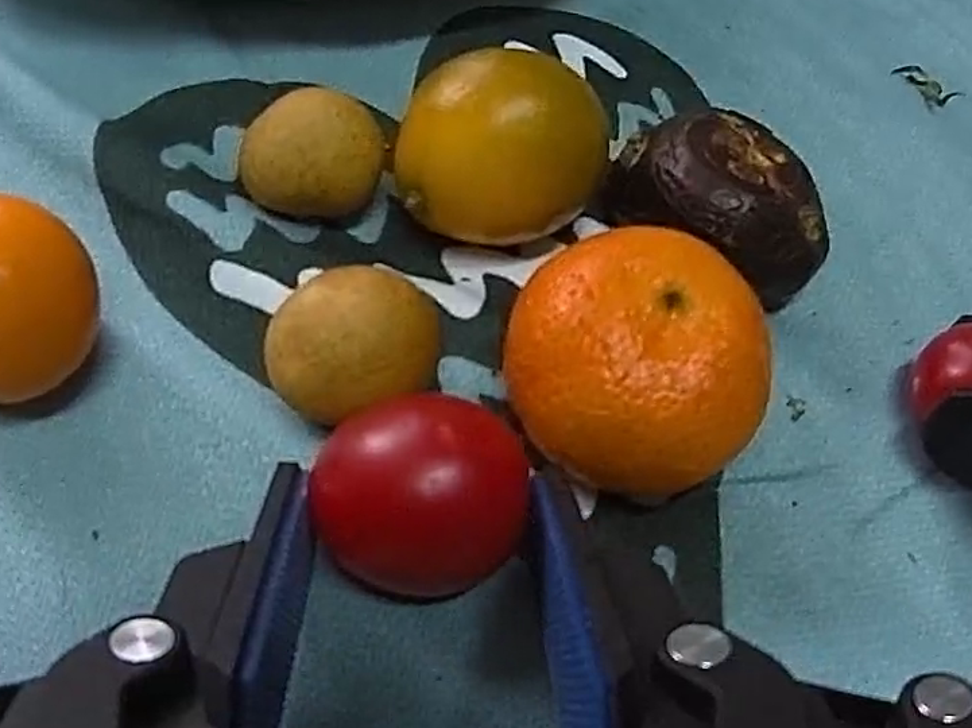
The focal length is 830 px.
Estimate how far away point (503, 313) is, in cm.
15.4
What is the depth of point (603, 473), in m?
0.12
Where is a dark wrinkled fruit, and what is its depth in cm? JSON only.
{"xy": [728, 198], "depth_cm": 15.0}
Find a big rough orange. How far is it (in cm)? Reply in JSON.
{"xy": [636, 360], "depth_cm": 11.6}
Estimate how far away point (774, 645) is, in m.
0.12
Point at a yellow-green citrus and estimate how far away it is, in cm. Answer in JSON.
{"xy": [502, 144], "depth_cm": 14.5}
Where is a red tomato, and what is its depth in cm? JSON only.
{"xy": [418, 488], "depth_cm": 10.7}
